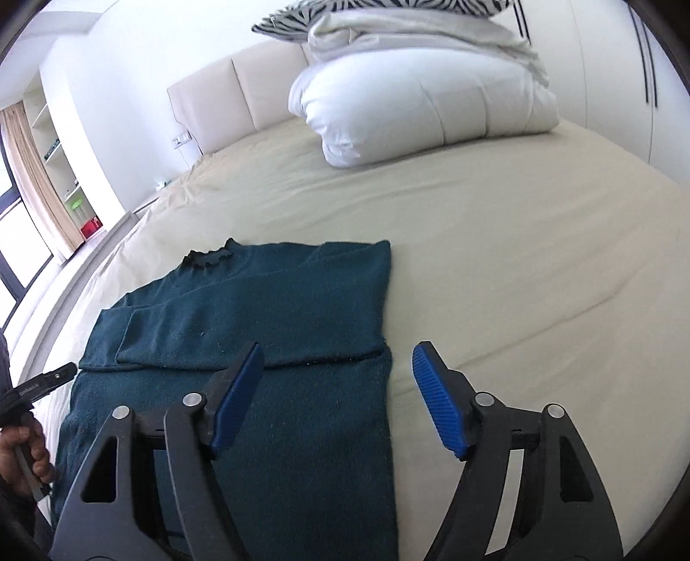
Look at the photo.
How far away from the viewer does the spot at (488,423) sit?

It's about 5.2 centimetres away.

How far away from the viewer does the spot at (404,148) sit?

It's about 45.6 centimetres away.

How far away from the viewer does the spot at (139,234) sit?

It's about 59.9 centimetres away.

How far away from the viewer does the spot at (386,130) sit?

It's about 42.0 centimetres away.

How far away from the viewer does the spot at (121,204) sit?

It's about 148.8 centimetres away.

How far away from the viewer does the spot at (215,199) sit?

It's about 56.5 centimetres away.

